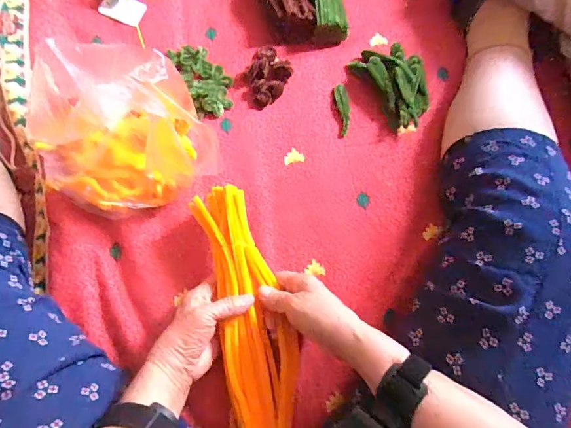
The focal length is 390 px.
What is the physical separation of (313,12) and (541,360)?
489mm

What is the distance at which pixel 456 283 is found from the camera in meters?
0.398

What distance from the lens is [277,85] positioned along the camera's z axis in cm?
53.6

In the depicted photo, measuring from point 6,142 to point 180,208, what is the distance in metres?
0.233

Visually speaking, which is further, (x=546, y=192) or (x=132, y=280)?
(x=132, y=280)

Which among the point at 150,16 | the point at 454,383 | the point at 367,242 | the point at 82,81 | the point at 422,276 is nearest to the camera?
the point at 454,383

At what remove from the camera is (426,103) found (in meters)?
0.534

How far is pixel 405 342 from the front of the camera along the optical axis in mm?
412

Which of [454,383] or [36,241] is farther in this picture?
[36,241]

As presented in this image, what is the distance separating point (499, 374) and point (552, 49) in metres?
0.420

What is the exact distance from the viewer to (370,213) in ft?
1.651

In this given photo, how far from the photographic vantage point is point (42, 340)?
0.378 metres

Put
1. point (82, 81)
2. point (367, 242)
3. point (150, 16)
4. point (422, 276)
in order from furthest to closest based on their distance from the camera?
point (150, 16) > point (367, 242) > point (422, 276) > point (82, 81)

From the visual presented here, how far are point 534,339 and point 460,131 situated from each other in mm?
270

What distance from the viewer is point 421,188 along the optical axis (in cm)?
49.1

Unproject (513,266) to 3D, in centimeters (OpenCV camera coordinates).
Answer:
(21.5, 5.0, 37.0)

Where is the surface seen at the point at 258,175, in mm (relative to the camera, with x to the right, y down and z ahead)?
(-36, -51, 517)

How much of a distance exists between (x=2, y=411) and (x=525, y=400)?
45.1 centimetres

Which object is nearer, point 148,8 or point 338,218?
point 338,218

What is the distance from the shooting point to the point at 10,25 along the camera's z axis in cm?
50.8

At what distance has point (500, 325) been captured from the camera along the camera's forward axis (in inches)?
14.06

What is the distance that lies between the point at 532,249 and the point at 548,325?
7.0 cm

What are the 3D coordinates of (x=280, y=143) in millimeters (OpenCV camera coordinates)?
(-7, -96, 532)
